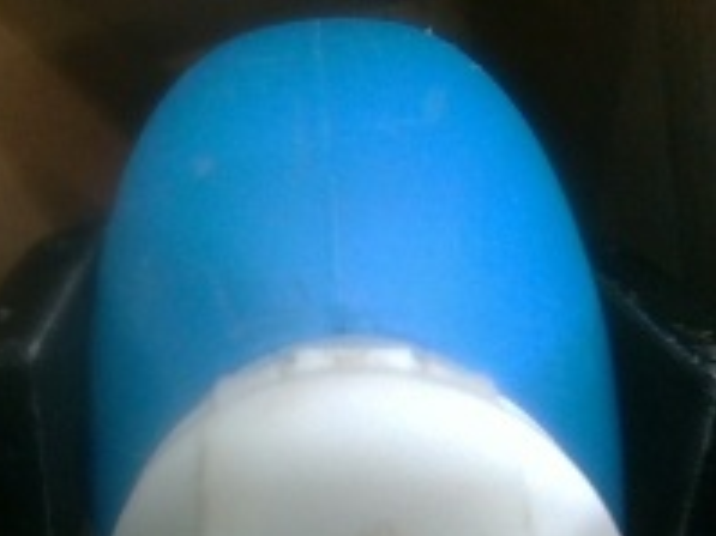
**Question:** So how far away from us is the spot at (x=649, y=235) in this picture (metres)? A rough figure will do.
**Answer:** 0.11 m from the camera.

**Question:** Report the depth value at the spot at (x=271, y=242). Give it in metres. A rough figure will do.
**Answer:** That's 0.07 m.

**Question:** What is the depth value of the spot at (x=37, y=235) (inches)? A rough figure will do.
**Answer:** About 4 in.

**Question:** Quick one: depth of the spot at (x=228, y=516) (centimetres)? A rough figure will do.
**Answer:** I'd say 6 cm.

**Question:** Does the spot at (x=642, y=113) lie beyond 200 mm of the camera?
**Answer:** No.

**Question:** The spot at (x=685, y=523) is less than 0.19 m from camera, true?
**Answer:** Yes.

